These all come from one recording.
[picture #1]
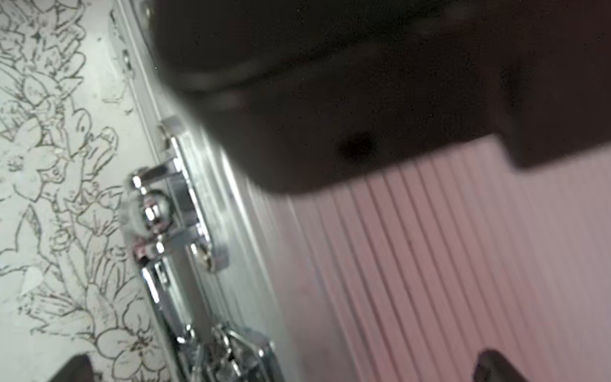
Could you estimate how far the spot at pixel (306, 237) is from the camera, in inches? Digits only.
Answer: 4.4
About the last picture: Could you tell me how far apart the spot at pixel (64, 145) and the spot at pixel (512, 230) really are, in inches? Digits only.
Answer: 5.2
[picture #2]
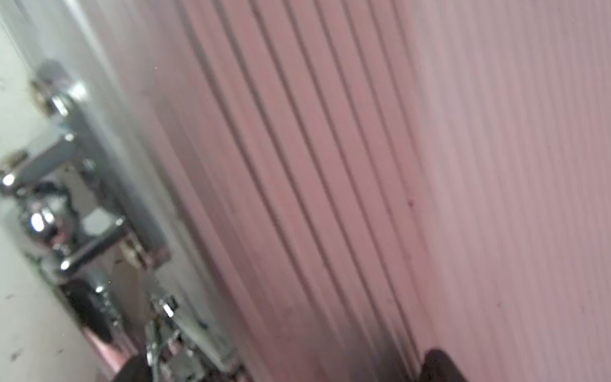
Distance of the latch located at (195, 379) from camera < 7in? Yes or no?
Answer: yes
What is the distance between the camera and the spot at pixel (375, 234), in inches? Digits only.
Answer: 3.6
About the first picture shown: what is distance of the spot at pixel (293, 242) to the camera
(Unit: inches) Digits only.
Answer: 4.4
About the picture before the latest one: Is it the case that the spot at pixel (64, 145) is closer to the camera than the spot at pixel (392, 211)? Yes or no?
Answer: no
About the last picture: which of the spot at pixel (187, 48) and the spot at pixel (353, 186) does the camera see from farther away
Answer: spot at pixel (353, 186)
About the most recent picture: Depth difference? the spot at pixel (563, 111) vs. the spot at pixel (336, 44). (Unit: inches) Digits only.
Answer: 1.9
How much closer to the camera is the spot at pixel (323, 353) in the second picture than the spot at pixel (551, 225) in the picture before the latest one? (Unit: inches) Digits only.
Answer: 2.3
